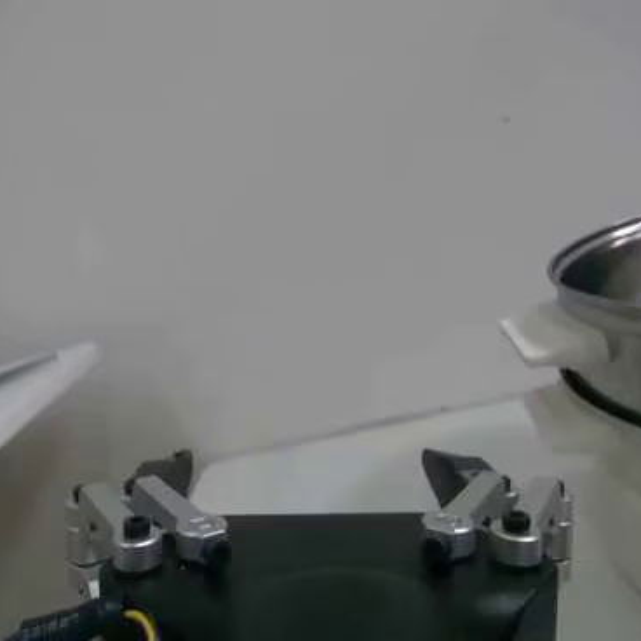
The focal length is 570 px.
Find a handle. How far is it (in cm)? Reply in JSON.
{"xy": [554, 342], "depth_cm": 34.0}
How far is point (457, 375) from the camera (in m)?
0.703
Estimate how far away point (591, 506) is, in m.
0.480
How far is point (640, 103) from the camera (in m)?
0.597
